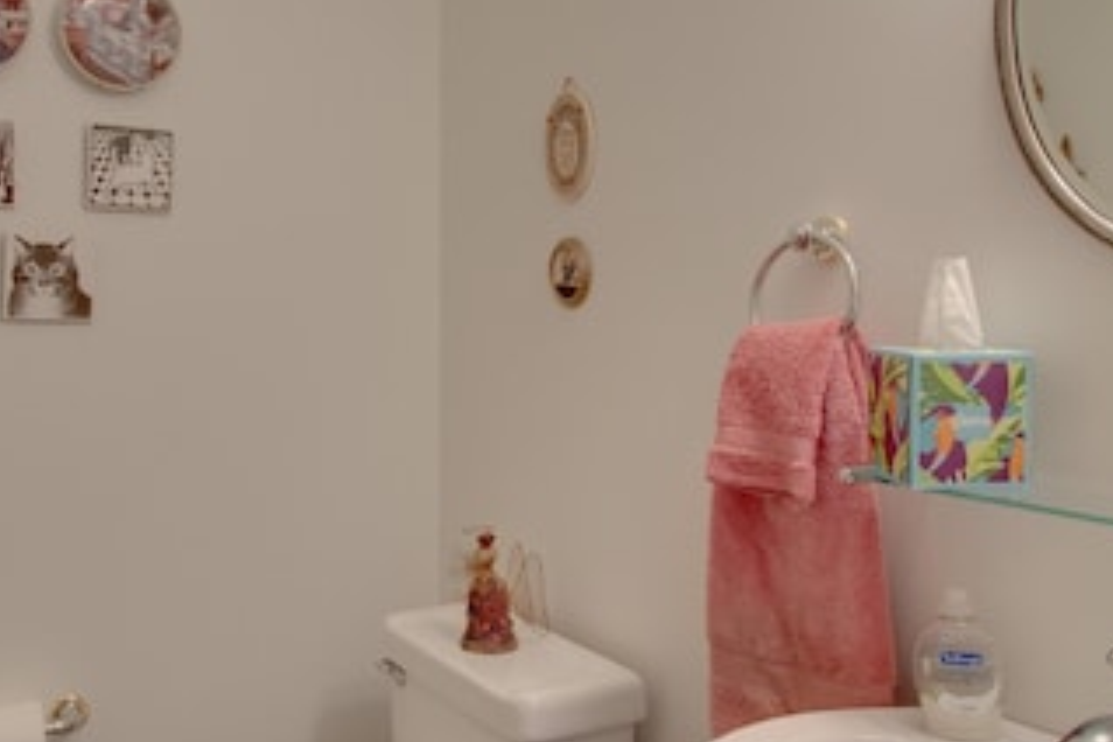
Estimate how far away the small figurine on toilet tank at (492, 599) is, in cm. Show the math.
Endpoints: (489, 530), (488, 654)
True size ≈ 19.5 cm
Size in pixels = √((489 - 488)² + (654 - 530)²) = 124 px
Focal length ≈ 1040 px
Distance from the camera = focal length · true size / size in pixels = 1040 · 19.5 / 124 = 163.5 cm
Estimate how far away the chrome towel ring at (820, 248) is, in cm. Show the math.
Endpoints: (748, 291), (862, 292)
True size ≈ 13.7 cm
Size in pixels = √((862 - 748)² + (292 - 291)²) = 114 px
Distance from the camera = focal length · true size / size in pixels = 1040 · 13.7 / 114 = 125.0 cm
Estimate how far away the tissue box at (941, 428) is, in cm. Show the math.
Endpoints: (869, 418), (1029, 418)
True size ≈ 14.9 cm
Size in pixels = 1029 - 869 = 160 px
Distance from the camera = focal length · true size / size in pixels = 1040 · 14.9 / 160 = 96.8 cm
